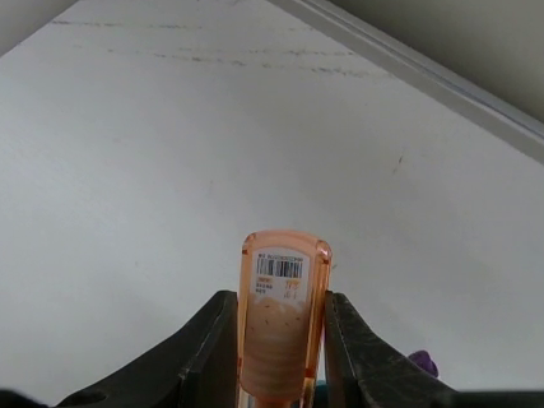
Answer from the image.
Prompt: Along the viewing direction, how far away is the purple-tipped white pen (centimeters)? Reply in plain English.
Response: I can't find the purple-tipped white pen in this picture.

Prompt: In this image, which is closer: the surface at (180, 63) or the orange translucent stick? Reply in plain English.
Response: In the depth comparison of the surface at (180, 63) and the orange translucent stick, the closer one is the orange translucent stick.

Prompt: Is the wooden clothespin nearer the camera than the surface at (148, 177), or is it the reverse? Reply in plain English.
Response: I can't spot any wooden clothespin.

